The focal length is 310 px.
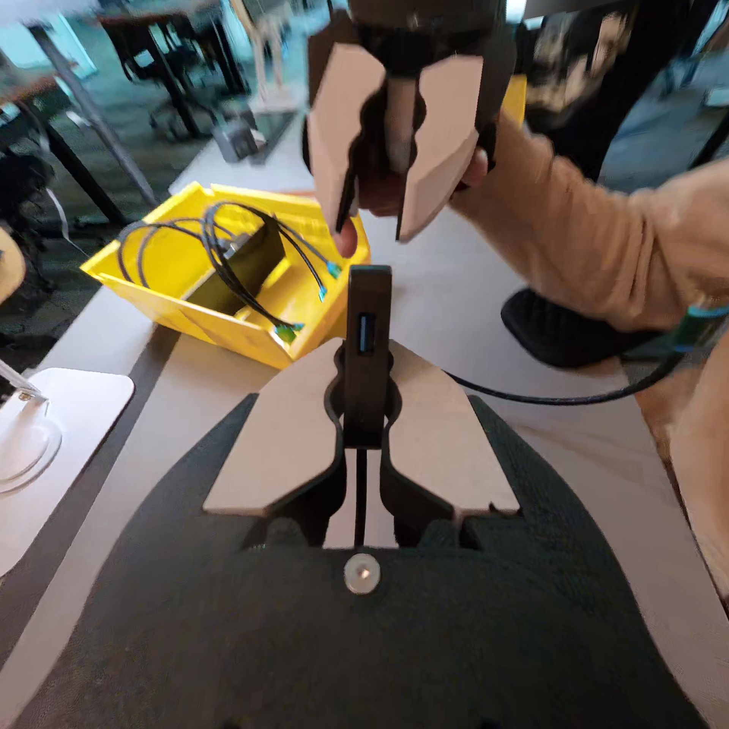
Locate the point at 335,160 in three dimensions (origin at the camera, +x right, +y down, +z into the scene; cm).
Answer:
(-1.2, -8.5, 12.8)

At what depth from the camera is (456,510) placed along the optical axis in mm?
63

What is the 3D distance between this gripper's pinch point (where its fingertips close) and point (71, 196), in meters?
3.39

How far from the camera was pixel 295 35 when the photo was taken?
4.00 meters

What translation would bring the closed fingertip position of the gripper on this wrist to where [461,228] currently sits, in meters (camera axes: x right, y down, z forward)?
(0.163, -0.218, 0.368)

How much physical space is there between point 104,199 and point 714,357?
9.052 ft

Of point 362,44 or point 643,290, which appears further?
point 643,290

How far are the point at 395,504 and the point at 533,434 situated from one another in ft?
0.97

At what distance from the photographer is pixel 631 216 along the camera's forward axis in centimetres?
28.6

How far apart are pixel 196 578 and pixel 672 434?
40.0cm

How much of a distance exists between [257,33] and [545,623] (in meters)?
1.12

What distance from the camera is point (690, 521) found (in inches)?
10.11

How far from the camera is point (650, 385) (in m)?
0.31

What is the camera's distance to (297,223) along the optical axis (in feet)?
1.44

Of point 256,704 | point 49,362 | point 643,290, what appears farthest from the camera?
point 49,362

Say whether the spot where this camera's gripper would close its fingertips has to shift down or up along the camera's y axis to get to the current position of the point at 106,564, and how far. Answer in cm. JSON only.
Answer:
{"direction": "down", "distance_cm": 4.4}

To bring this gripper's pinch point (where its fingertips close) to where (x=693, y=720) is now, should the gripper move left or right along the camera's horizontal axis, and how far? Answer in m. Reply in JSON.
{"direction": "right", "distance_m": 0.043}

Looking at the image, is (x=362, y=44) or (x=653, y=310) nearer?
(x=362, y=44)

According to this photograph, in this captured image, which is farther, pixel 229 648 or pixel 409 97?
pixel 409 97

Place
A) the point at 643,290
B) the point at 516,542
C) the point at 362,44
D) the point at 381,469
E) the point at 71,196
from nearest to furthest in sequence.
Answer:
the point at 516,542, the point at 381,469, the point at 362,44, the point at 643,290, the point at 71,196

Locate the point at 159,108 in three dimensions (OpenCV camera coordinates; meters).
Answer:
(-1.914, -2.389, 2.853)

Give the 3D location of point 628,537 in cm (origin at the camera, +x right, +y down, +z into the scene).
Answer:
(22.3, 14.6, 25.8)

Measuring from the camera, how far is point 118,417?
374 millimetres

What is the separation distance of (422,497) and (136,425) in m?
0.41

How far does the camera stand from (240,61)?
3.85 metres

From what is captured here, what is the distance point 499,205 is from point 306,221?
26.5 centimetres

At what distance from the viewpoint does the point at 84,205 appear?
225.3cm
